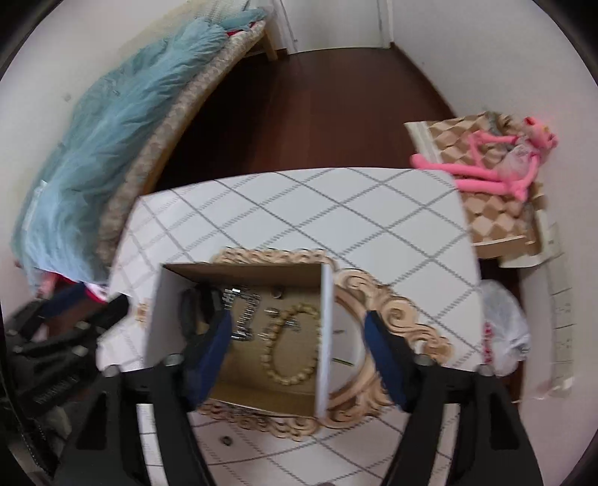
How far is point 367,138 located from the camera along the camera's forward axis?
2.988 feet

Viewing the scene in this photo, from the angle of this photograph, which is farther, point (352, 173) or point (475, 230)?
point (475, 230)

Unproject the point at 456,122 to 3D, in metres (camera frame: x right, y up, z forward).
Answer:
(0.517, 0.426, 0.523)

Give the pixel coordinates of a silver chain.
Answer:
(243, 314)

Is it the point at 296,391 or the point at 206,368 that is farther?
the point at 296,391

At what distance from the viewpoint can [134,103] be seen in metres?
0.434

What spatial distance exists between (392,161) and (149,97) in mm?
917

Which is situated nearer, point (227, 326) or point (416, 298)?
point (227, 326)

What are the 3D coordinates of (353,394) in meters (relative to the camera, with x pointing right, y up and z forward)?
(0.055, -0.139, 0.194)

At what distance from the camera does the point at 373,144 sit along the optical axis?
2.922 feet

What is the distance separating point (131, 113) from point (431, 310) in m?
0.784

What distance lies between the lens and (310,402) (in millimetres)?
177

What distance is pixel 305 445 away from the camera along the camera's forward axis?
0.179 m

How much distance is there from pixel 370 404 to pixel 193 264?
0.224 meters

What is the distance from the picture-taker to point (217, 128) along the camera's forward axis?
118.3 centimetres

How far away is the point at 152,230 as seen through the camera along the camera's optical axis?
1.116 ft

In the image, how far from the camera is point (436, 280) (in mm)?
217

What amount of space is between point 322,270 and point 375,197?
0.141 meters
